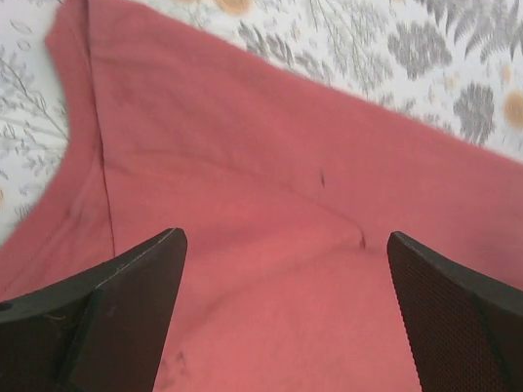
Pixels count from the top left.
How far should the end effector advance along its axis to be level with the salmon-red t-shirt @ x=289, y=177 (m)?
0.124 m

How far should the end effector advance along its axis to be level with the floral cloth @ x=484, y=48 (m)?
0.283 m

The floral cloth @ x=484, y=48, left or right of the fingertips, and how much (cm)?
right 20.2 cm

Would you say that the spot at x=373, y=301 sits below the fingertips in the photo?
yes

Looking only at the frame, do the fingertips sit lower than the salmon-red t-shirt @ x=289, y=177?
yes

